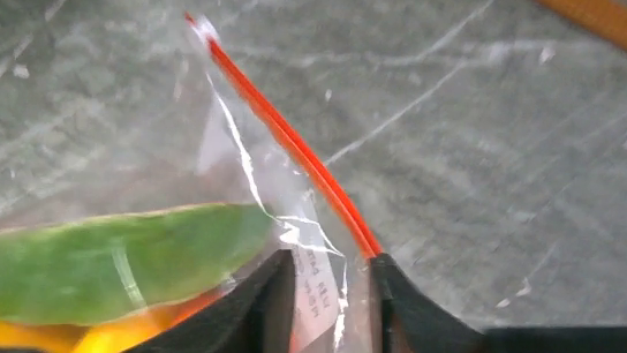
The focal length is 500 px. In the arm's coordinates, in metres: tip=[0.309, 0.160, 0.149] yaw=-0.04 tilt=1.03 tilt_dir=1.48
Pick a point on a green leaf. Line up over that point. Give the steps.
Green leaf: at (106, 261)
Spot straight below the gripper: (319, 270)
Error right in the image ≈ -0.089 m
Error up in the image ≈ 0.002 m
Image right, in the arm's axes = (cos(yaw), sin(yaw)) = (cos(-0.04), sin(-0.04)) = (0.999, -0.040)
Image up, in the arm's axes = (-sin(yaw), cos(yaw)) = (0.040, 0.999)
Move = error right × image right + error up × image up = -0.089 × (0.999, -0.040) + 0.002 × (0.040, 0.999) = (-0.089, 0.006) m
Target = tip + move = (0.309, 0.160) + (-0.089, 0.006) = (0.220, 0.166) m
Length of the move = √((-0.089)² + 0.006²) = 0.089 m
Lined up before the move (within 0.02 m)? 0.089 ≥ 0.02, so no
